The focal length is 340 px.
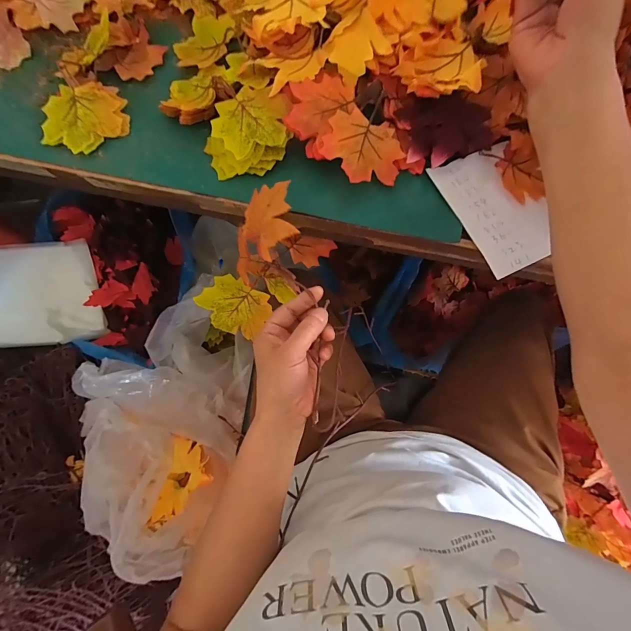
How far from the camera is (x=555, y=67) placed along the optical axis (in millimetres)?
254

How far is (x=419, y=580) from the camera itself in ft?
0.76

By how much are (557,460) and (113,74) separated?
791 mm

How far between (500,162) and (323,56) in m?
0.23

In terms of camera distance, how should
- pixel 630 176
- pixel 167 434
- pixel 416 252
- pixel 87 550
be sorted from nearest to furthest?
pixel 630 176 → pixel 416 252 → pixel 167 434 → pixel 87 550

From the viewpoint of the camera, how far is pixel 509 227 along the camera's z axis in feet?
1.18

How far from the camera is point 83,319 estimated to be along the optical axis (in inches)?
33.79

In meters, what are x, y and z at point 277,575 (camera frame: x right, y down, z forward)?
(-0.029, 0.198, 0.259)

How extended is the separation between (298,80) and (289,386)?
0.34 m

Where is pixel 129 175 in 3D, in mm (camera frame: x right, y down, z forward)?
(-216, -163, 396)

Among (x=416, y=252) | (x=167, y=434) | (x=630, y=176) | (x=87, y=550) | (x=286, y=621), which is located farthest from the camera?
(x=87, y=550)

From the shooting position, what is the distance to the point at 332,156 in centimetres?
36.3

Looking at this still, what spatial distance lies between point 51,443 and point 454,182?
3.263 feet

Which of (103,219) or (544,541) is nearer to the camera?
(544,541)

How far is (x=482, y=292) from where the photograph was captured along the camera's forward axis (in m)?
0.88

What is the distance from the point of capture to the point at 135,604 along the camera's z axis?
791 millimetres

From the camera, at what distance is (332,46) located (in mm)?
385

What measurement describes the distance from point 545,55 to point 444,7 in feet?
0.39

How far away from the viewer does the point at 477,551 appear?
23.9cm

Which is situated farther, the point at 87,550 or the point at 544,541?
the point at 87,550

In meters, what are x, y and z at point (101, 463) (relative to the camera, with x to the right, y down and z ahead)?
(-0.352, 0.243, 0.560)

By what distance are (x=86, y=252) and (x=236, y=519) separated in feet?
2.62
